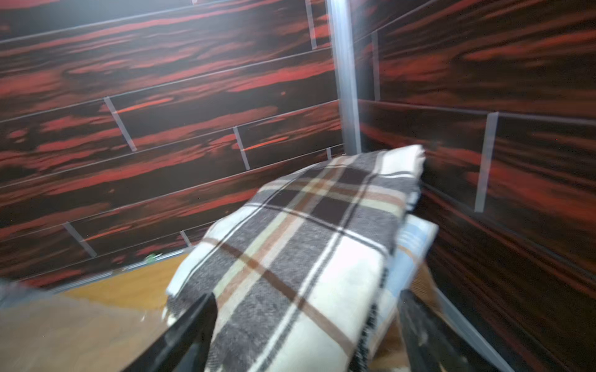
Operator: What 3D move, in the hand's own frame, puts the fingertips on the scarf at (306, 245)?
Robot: 0.007 meters to the right, 0.070 meters down, 0.115 meters forward
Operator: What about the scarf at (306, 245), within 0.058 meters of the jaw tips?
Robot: No
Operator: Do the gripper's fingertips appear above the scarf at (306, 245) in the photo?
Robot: No
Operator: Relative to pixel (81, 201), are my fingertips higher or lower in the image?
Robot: Lower
